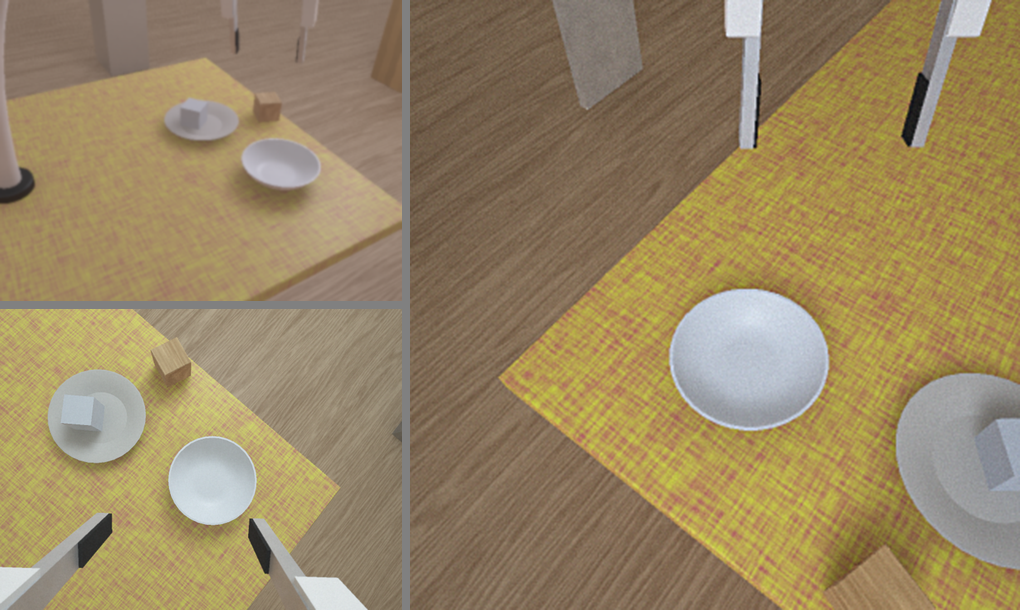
spatial distance the plate located at column 115, row 419 to the block located at column 82, row 413 ... 6.4 cm.
spatial distance the surface at column 162, row 517 to the bowl located at column 212, row 480 ... 11.8 cm.
spatial distance the surface at column 315, row 539 to the surface at column 358, row 468 ... 41.6 cm.
spatial distance the surface at column 237, row 311 to the surface at column 379, row 456 ... 102.5 cm.
spatial distance the surface at column 122, row 355 to the surface at column 115, row 416 ... 12.6 cm.
larger camera distance the block located at column 82, row 413 or the surface at column 315, row 539 ... The surface at column 315, row 539.
the plate located at column 115, row 419 observed depth ... 42.9 cm.
measured depth of the bowl located at column 212, row 480 ... 43.0 cm.
